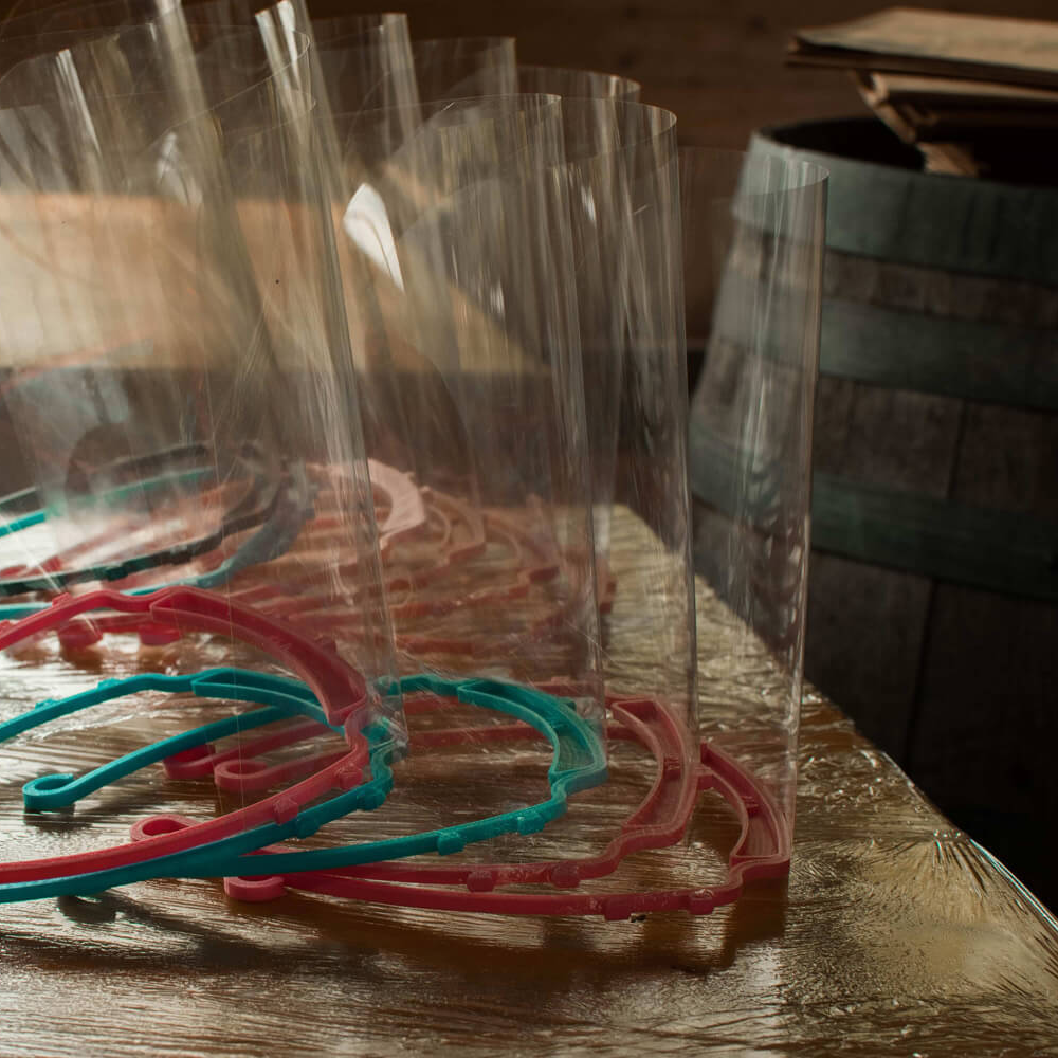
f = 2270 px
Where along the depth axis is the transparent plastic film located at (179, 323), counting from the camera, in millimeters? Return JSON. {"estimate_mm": 724}
